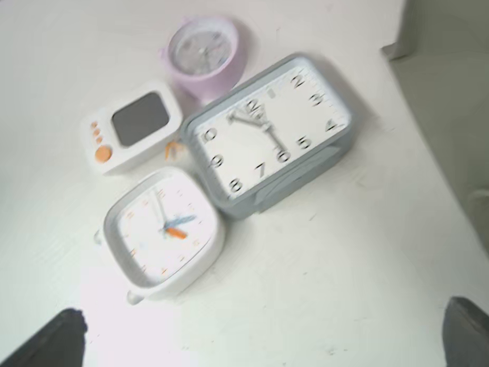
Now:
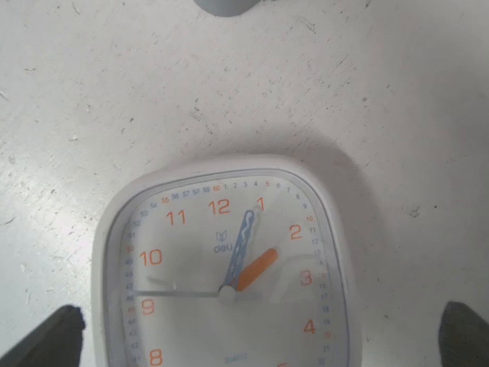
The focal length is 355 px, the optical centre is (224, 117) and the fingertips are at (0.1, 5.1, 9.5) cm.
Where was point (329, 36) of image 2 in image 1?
[287, 235]
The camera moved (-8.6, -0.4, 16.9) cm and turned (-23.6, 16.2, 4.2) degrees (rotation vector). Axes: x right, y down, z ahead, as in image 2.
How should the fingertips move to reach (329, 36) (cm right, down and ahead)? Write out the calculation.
In image 1: (287, 235)
Lens distortion: small
With the camera's turn undone = (287, 235) rotated by (23.6, -16.2, -4.2) degrees = (187, 82)
Shift in x = 187 - 329 = -142 px
Pixels from centre = 187 - 224 = -37 px
Depth = (focal length * move right - pixels from centre * move ahead) / shift = (355 * (-8.6) - (-37) * 16.9) / (-142) = (-3053 - (-625.3)) / (-142) = -2427.7 / (-142) = 17.1 cm
Right of the camera ~ 5.0 cm
Down from the camera ~ -3.6 cm
From the fingertips = (right, down, depth) - fingertips = (5.0, -3.6, 17.1) - (0.1, 5.1, 9.5) = (4.9, -8.7, 7.6) cm
If I closed now, would that point be between the fingertips? no
